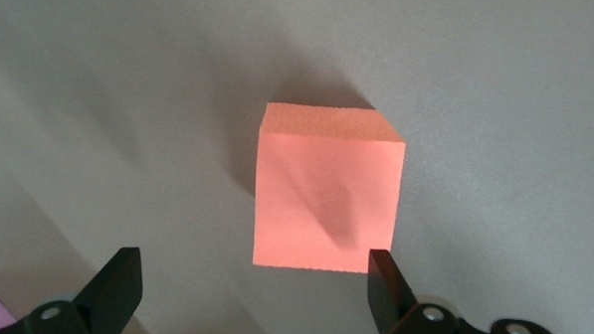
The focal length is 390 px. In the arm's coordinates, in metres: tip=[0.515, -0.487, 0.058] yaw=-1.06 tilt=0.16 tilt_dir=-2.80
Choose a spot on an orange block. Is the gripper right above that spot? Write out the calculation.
Orange block: at (327, 186)
Spot straight below the gripper: (255, 264)
Gap right in the image ~ 0.030 m
Gap up in the image ~ 0.038 m
Image right, in the arm's axes = (cos(yaw), sin(yaw)) = (cos(-1.06), sin(-1.06)) = (0.489, -0.872)
Image up, in the arm's axes = (-sin(yaw), cos(yaw)) = (0.872, 0.489)
Move = gap right * image right + gap up * image up = 0.030 * (0.489, -0.872) + 0.038 * (0.872, 0.489) = (0.048, -0.008) m
Goal = tip + move = (0.515, -0.487) + (0.048, -0.008) = (0.563, -0.495) m
Distance to move = sqrt(0.048**2 + (-0.008)**2) = 0.049 m
Lined up (within 0.02 m)? 0.049 >= 0.02, so no
